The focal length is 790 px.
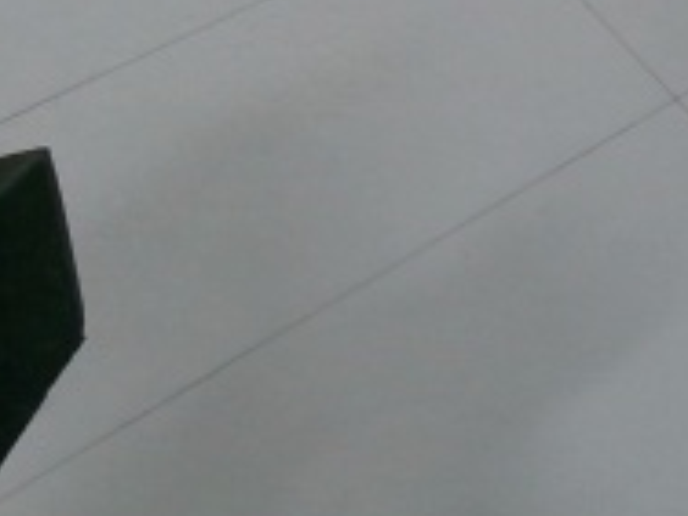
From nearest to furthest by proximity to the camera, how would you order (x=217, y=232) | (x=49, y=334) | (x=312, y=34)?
(x=49, y=334), (x=217, y=232), (x=312, y=34)

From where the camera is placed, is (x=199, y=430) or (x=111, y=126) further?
(x=111, y=126)

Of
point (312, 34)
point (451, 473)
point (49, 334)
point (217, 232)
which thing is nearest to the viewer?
point (49, 334)

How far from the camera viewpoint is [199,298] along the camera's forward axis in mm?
196

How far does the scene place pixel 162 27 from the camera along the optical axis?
0.762 ft

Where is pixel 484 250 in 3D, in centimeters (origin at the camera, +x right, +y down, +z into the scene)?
(3.6, -0.2, 19.7)

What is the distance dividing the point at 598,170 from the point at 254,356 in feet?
0.332

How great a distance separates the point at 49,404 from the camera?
0.611 feet

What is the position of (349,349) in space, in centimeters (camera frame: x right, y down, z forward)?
(0.2, 2.2, 18.8)

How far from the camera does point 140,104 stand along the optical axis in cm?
22.1

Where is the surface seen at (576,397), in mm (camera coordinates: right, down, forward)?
(54, 32, 180)

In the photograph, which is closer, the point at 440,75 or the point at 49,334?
the point at 49,334

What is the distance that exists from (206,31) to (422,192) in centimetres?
8.1

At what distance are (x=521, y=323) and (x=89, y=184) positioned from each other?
0.380ft

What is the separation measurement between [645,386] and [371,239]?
0.075m

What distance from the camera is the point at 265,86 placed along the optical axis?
222 mm

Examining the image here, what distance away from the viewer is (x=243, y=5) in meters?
0.235

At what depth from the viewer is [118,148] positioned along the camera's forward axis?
0.215 meters

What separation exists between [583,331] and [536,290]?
0.049 feet

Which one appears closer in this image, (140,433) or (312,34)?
(140,433)

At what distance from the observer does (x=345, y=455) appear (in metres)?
0.177

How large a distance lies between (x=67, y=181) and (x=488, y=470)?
12.8cm

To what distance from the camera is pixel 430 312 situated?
0.191 m
